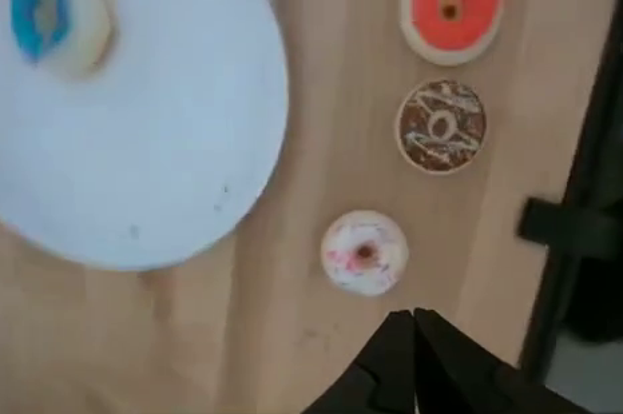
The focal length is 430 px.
**Compute the depth of the tiny red donut in camera coordinates.**
0.214 metres

**Give the pixel coordinates of the dark rail.**
(586, 187)

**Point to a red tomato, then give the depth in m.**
Not in the image

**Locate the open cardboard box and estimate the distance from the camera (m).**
Open cardboard box not found

